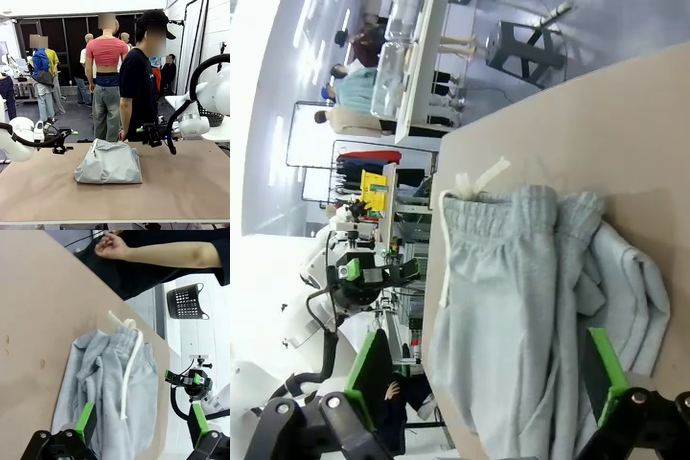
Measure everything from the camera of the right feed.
distance camera the pants near (533, 305)
=> About 0.21m
How far does pixel (372, 84) lie from the point of view of this shot?
=> About 3.50m
distance from camera to pixel (689, 252)?
=> About 0.16m
